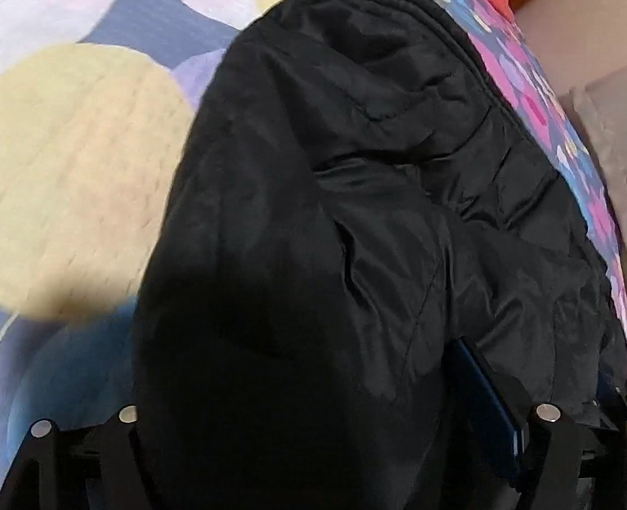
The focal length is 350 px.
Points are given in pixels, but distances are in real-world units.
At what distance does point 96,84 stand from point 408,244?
125 millimetres

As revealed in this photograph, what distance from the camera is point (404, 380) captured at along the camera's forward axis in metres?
0.096

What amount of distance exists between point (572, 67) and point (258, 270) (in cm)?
155.0

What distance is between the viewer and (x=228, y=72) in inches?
4.04

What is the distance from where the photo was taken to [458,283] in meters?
0.116

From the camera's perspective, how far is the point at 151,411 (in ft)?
0.216

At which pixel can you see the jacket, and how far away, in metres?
[342,206], 0.109 metres

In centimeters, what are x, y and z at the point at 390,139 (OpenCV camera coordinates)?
(2.8, -4.3, 12.1)

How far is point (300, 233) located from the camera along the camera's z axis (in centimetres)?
9.3

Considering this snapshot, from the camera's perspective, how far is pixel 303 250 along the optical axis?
92 mm

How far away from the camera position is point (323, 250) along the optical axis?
0.096 metres

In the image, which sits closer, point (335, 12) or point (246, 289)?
point (246, 289)

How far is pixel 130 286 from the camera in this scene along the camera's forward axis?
89mm

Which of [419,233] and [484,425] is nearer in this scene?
[484,425]

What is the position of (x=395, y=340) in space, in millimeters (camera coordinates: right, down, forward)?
(24, 25, 98)

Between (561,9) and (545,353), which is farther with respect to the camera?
(561,9)

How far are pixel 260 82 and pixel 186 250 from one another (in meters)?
0.060

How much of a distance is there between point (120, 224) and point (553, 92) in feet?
4.759
